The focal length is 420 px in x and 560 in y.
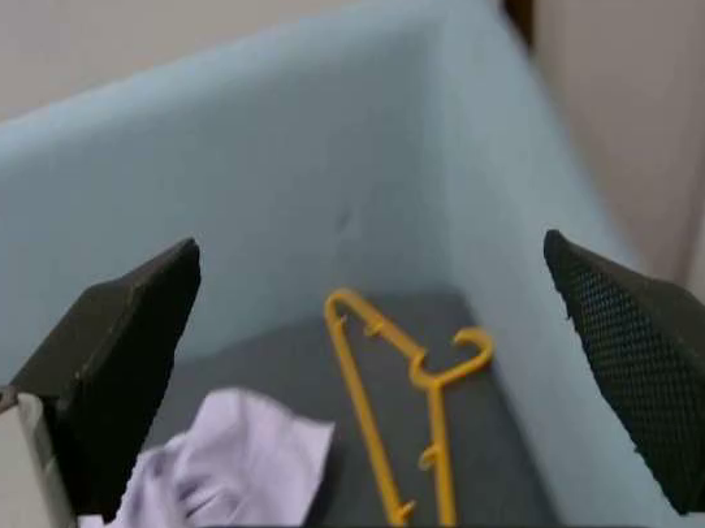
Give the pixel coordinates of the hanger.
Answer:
(436, 419)

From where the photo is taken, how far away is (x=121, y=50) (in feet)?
2.113

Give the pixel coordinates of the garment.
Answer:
(237, 474)

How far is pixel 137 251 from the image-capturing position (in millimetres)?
700

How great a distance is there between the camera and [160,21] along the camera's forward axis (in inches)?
24.96

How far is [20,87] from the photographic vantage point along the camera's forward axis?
650 mm

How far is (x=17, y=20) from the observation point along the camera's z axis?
2.016 ft

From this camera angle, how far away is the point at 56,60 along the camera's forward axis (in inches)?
25.21

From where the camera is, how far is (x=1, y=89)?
64.9cm

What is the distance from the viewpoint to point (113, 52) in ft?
2.112
